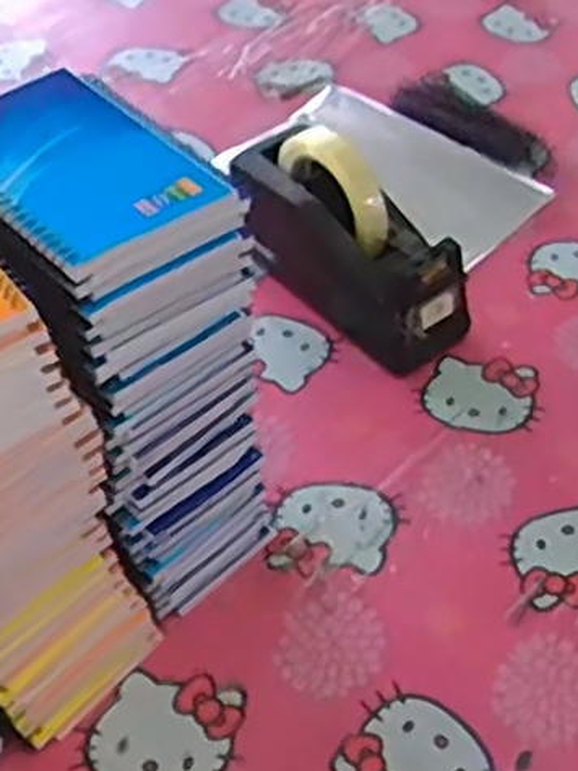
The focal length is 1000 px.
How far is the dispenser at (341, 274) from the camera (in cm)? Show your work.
Edge pixels: (236, 156), (461, 341)
Real size ~ 21.8 cm
Size in pixels = sqrt((461 - 236)**2 + (341 - 156)**2) = 291 px
Depth = focal length * real size / size in pixels = 1000 * 21.8 / 291 = 74.9 cm
